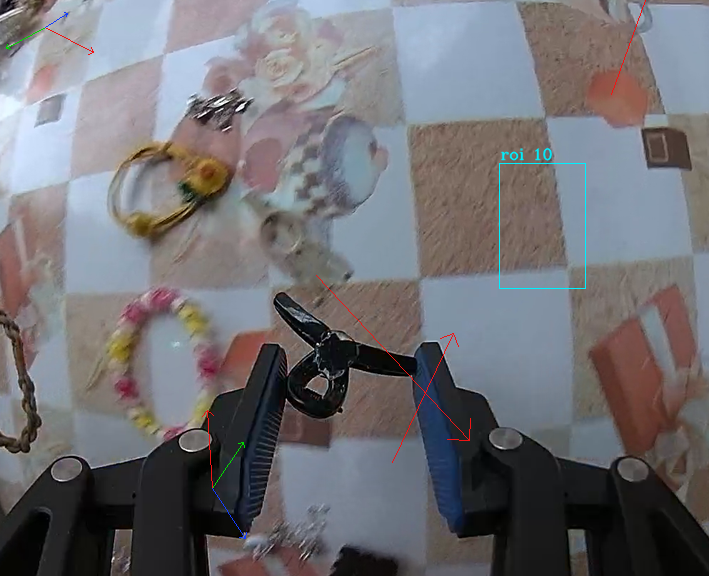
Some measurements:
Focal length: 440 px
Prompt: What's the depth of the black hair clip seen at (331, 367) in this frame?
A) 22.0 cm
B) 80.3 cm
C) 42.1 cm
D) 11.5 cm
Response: D

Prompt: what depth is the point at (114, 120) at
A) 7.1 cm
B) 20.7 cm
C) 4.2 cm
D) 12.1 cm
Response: B

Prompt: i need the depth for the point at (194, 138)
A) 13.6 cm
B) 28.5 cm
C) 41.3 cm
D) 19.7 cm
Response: D

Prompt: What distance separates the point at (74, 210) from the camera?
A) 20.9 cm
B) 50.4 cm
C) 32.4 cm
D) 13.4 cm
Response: A

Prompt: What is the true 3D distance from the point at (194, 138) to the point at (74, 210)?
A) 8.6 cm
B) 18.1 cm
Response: A

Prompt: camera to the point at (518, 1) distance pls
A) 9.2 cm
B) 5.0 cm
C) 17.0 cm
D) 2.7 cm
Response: C

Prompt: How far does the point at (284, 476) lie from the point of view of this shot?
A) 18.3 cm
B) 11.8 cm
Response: A

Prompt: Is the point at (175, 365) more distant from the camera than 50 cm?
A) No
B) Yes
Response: A

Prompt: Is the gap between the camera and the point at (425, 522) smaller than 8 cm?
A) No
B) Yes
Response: A

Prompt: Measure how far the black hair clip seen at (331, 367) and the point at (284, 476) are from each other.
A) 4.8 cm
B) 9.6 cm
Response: B

